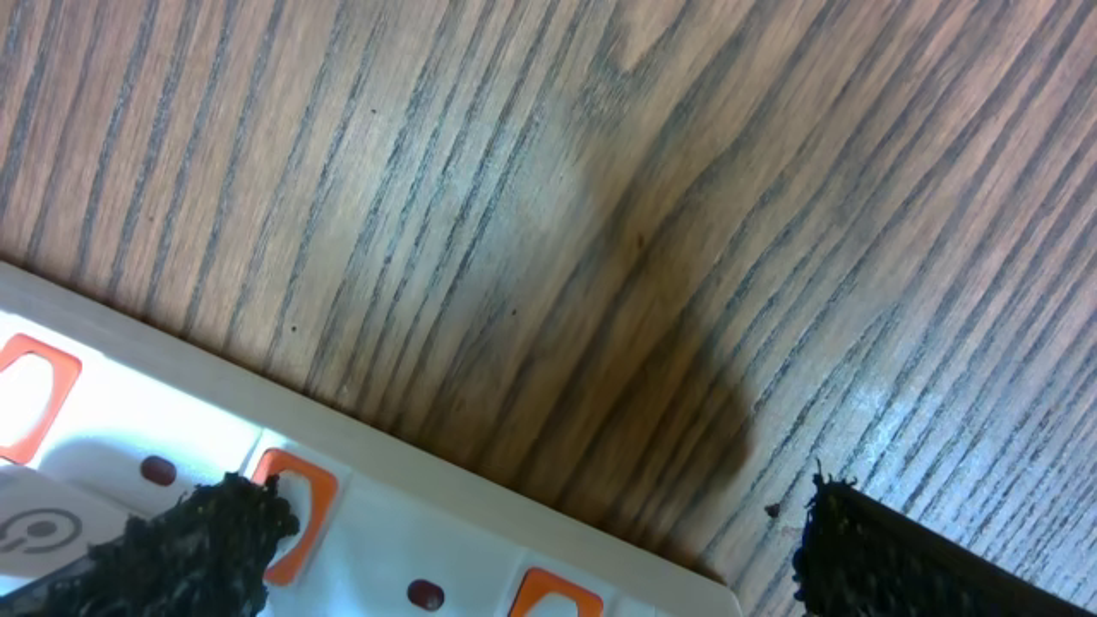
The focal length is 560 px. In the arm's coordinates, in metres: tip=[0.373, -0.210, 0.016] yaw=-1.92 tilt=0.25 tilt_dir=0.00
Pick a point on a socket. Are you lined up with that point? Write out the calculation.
Socket: pixel (429, 523)
Going straight down, the gripper lands at: (554, 445)
Offset right in the image: about -0.023 m
Offset up in the image: about -0.008 m
Image right, in the arm's axes = (cos(yaw), sin(yaw)) = (cos(-1.92), sin(-1.92)) = (-0.342, -0.940)
Image up, in the arm's axes = (-sin(yaw), cos(yaw)) = (0.940, -0.342)
Move = offset right * image right + offset up * image up = -0.023 * (-0.342, -0.940) + (-0.008) * (0.940, -0.342) = (0.000, 0.024) m
New position = tip + move = (0.373, -0.210) + (0.000, 0.024) = (0.373, -0.186) m
Distance to move = sqrt(0.000^2 + 0.024^2) = 0.024 m
Lined up (within 0.02 m)? 0.024 >= 0.02, so no
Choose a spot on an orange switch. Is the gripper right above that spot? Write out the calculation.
Orange switch: pixel (319, 487)
Going straight down, the gripper lands at: (554, 445)
Offset right in the image: about -0.044 m
Offset up in the image: about -0.002 m
Image right, in the arm's axes = (cos(yaw), sin(yaw)) = (cos(-1.92), sin(-1.92)) = (-0.342, -0.940)
Image up, in the arm's axes = (-sin(yaw), cos(yaw)) = (0.940, -0.342)
Move = offset right * image right + offset up * image up = -0.044 * (-0.342, -0.940) + (-0.002) * (0.940, -0.342) = (0.013, 0.042) m
New position = tip + move = (0.373, -0.210) + (0.013, 0.042) = (0.386, -0.168) m
Distance to move = sqrt(0.013^2 + 0.042^2) = 0.044 m
Lined up (within 0.02 m)? 0.044 >= 0.02, so no
